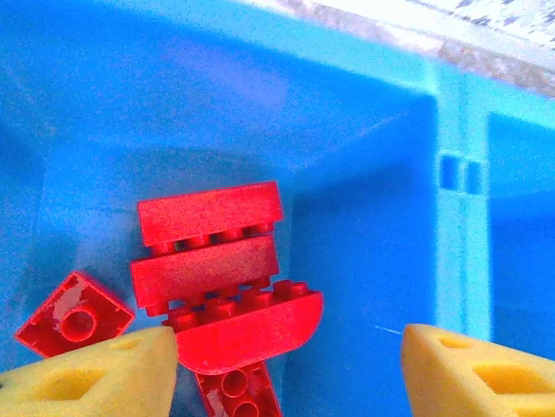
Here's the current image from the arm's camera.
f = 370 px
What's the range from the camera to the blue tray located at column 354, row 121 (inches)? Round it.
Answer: 6 inches
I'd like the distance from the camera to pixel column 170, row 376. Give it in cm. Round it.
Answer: 9 centimeters
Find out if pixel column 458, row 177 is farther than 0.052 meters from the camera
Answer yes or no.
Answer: Yes
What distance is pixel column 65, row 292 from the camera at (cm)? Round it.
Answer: 15 centimeters
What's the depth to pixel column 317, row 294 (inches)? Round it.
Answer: 6 inches
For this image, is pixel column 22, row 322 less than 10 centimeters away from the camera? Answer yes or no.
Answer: No
